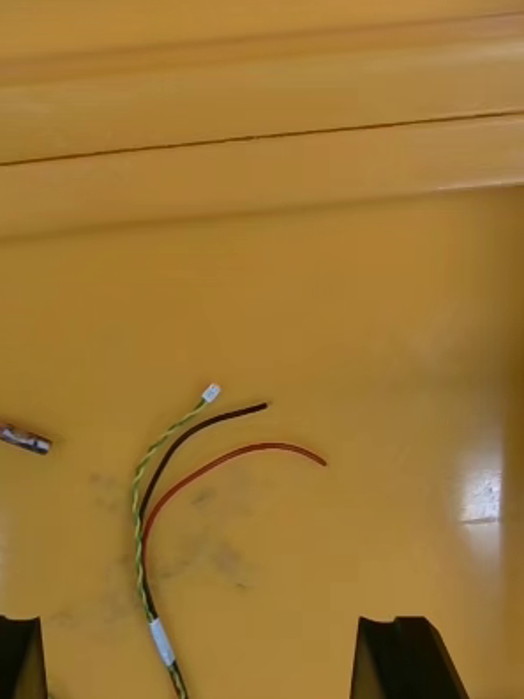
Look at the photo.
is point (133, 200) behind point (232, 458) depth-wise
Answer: No
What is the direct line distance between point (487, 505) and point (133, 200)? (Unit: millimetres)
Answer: I'd say 187 mm.
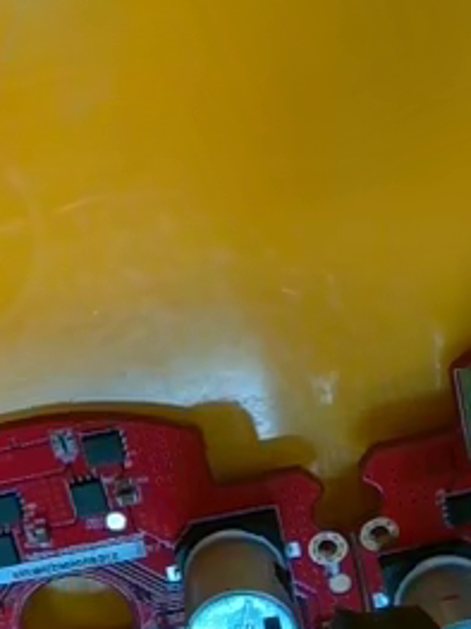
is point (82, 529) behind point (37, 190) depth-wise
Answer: Yes
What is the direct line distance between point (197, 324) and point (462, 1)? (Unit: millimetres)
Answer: I'd say 57 mm.
